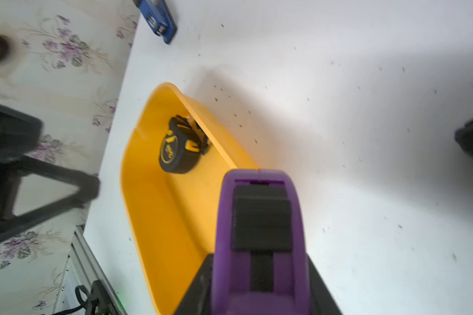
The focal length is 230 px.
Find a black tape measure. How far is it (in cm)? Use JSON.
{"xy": [183, 148], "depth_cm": 30.0}
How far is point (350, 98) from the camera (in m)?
0.206
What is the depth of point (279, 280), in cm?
6.6
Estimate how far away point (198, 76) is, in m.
0.369
